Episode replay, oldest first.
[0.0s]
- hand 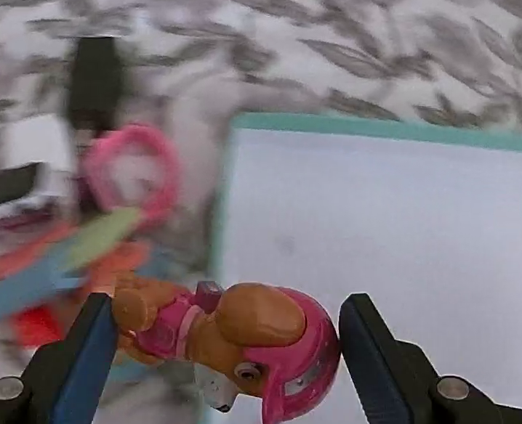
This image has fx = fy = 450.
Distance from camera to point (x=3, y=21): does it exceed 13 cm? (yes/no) yes
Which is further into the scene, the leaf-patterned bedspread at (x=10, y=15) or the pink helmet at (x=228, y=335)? the leaf-patterned bedspread
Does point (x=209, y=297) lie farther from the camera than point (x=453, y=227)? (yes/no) no
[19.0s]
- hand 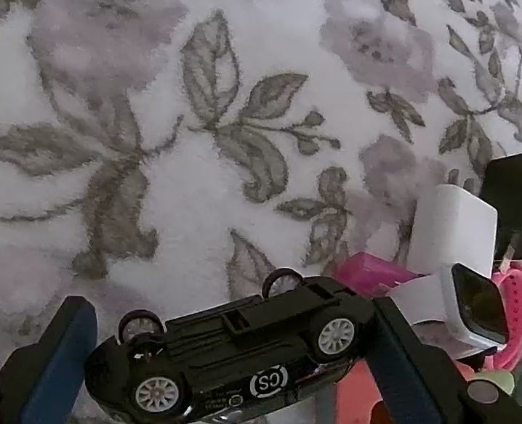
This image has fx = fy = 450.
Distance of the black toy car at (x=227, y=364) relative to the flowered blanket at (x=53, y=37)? 13.4 cm
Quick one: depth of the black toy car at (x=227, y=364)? 9.9 cm
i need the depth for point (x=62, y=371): 8.3 cm
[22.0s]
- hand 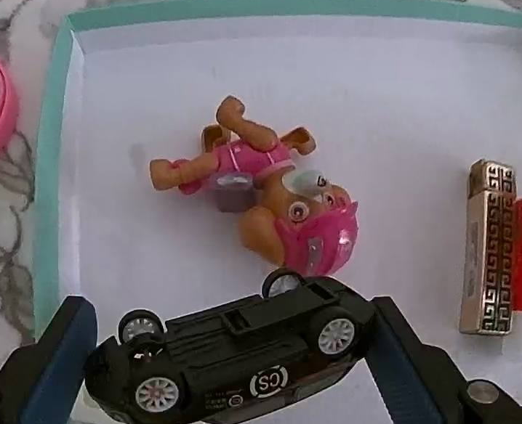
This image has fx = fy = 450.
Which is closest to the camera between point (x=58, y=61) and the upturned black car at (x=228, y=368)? the upturned black car at (x=228, y=368)
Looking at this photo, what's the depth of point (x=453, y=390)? 7.5 cm
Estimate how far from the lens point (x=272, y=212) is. 16.1 cm
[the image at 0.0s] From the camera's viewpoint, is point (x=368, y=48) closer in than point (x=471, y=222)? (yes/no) no
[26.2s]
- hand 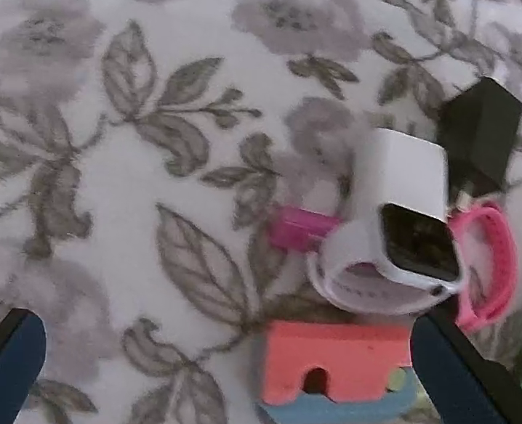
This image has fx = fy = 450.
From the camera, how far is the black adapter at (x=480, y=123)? 19.1 cm
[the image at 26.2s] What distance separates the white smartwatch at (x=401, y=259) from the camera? 15.3 cm
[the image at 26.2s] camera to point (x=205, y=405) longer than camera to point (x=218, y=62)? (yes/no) no
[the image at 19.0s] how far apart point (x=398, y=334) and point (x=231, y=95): 11.9 cm
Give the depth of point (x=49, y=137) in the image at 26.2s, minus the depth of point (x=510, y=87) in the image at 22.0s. -5.0 cm
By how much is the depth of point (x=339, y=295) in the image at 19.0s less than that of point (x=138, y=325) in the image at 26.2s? 5.7 cm
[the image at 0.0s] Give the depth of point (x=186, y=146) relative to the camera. 26.2 cm
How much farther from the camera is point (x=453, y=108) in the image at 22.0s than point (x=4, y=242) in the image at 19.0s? 8.4 cm
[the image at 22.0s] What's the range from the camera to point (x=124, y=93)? 20.0 cm
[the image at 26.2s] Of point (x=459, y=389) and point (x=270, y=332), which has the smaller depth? point (x=459, y=389)
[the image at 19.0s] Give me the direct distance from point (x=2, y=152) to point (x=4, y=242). 3.2 cm
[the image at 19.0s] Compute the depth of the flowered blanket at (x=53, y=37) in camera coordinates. 14.8 cm
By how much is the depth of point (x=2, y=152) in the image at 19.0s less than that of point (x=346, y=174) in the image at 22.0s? 6.5 cm
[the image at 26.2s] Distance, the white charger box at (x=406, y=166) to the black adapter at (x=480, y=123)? 4.7 cm
